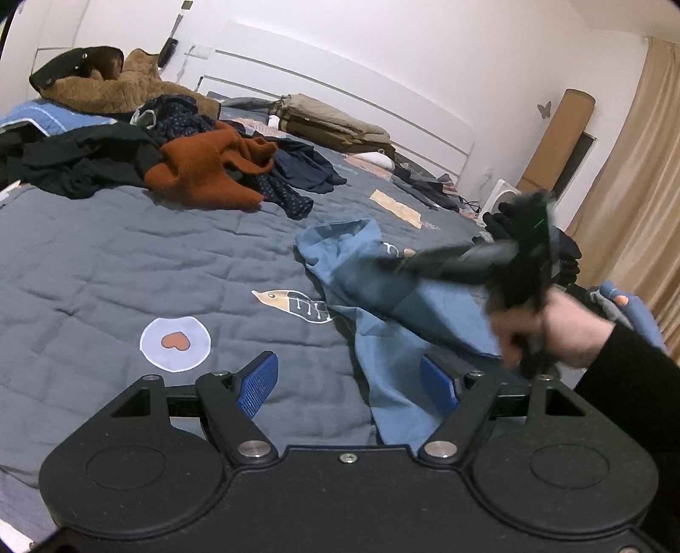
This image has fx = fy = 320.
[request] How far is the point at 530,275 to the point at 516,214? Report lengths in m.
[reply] 0.048 m.
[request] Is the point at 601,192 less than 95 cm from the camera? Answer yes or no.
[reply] No.
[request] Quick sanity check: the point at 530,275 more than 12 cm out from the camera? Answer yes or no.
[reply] Yes.
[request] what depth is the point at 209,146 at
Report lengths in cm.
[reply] 46.4 cm.
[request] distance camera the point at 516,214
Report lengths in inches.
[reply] 8.5 in.
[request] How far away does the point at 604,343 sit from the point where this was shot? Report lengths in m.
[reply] 0.208 m.
